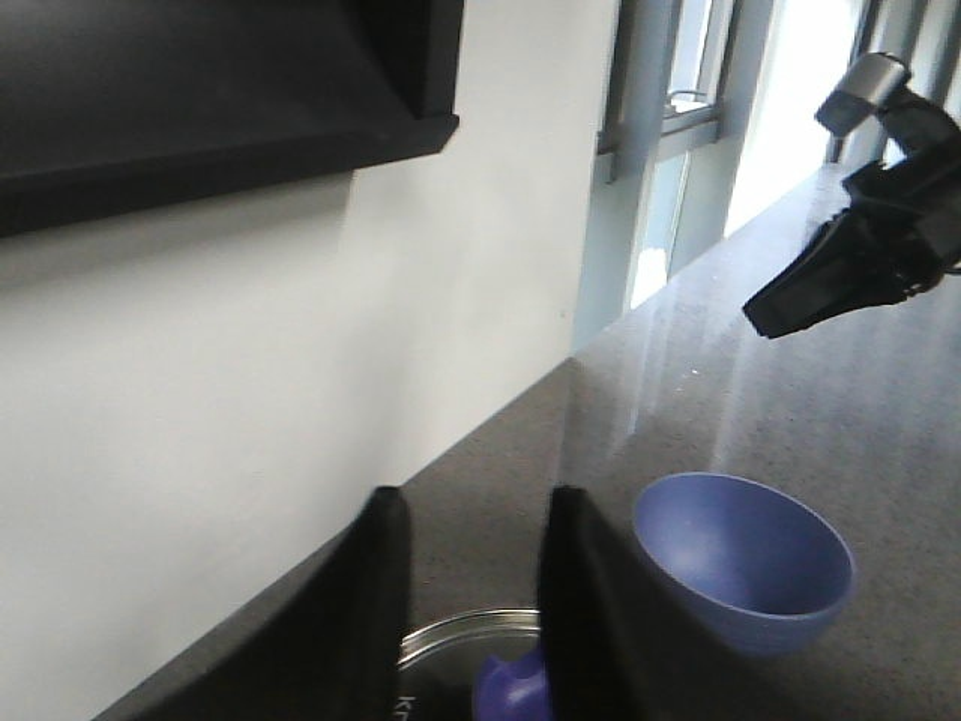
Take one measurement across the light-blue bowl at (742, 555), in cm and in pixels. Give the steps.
True size ~ 14.4 cm
Opposite edges: (659, 479), (823, 627)
Size in the image = sqrt((823 - 659)**2 + (627 - 479)**2) = 221 px
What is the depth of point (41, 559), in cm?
35.9
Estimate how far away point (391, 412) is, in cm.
58.6
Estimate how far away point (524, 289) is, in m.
0.727
